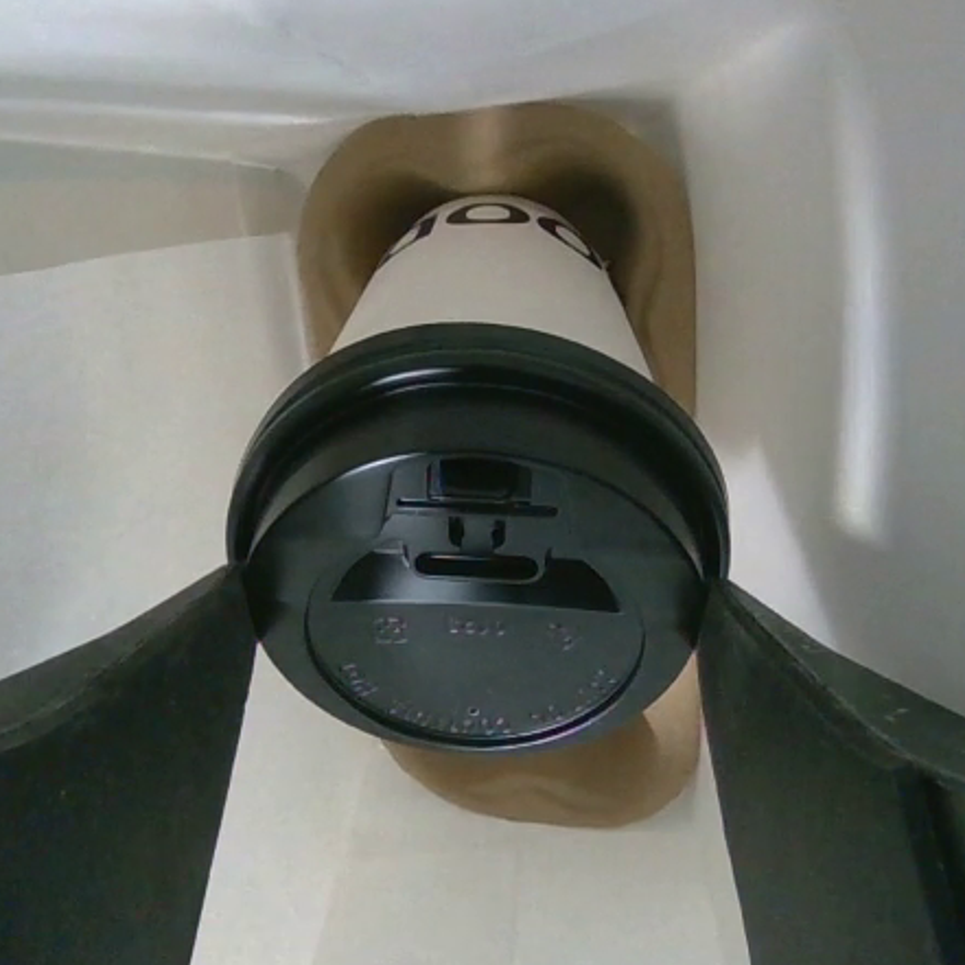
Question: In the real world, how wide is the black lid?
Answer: ~3.2 in

